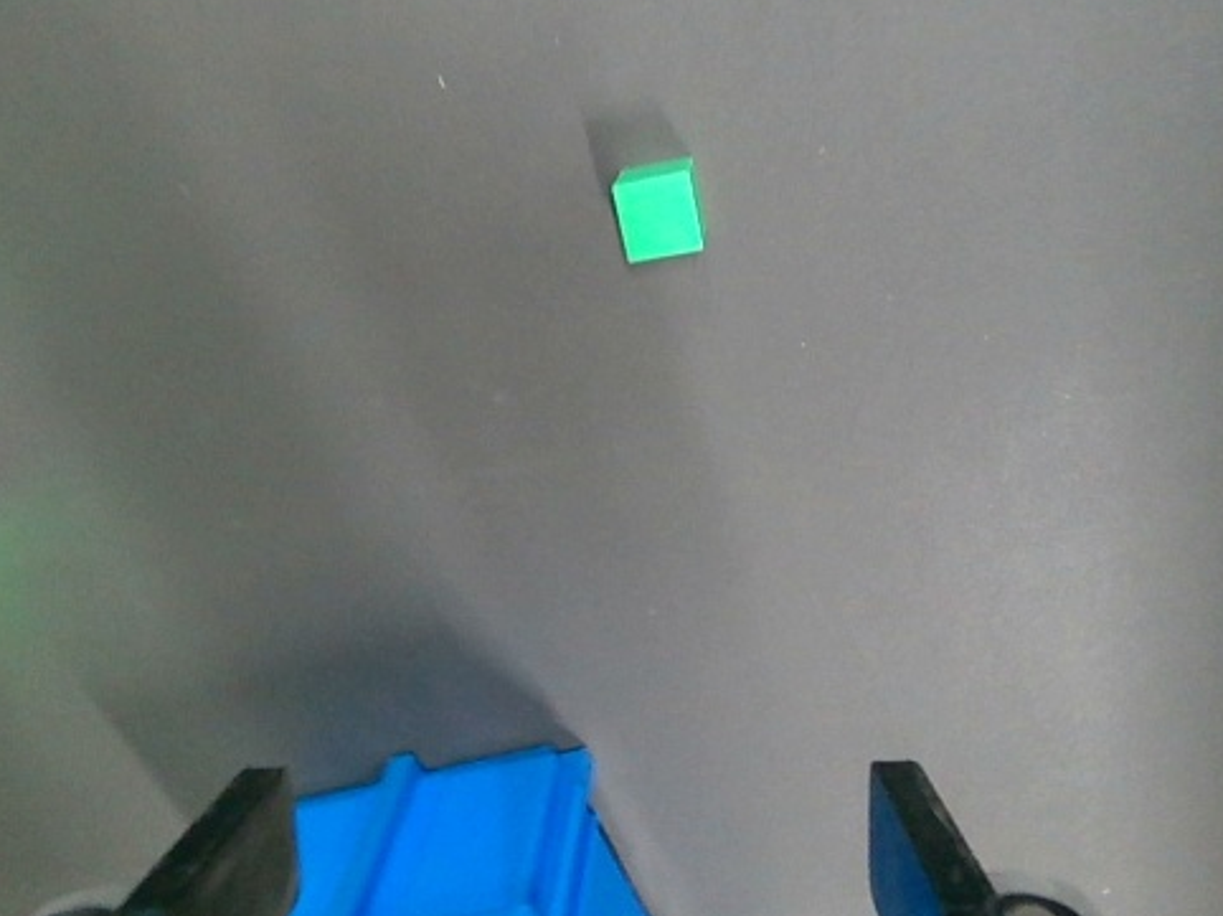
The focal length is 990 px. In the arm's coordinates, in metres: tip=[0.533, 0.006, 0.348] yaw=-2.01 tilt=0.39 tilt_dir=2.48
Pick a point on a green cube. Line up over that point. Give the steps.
Green cube: at (658, 211)
Going straight down, the gripper lands at: (688, 258)
Gap right in the image ≈ -0.013 m
Gap up in the image ≈ 0.029 m
Image right, in the arm's axes = (cos(yaw), sin(yaw)) = (cos(-2.01), sin(-2.01)) = (-0.425, -0.905)
Image up, in the arm's axes = (-sin(yaw), cos(yaw)) = (0.905, -0.425)
Move = gap right × image right + gap up × image up = -0.013 × (-0.425, -0.905) + 0.029 × (0.905, -0.425) = (0.032, -0.001) m
Goal = tip + move = (0.533, 0.006) + (0.032, -0.001) = (0.565, 0.005) m
Length of the move = √(0.032² + (-0.001)²) = 0.032 m
Lined up before the move (within 0.02 m)? 0.032 ≥ 0.02, so no
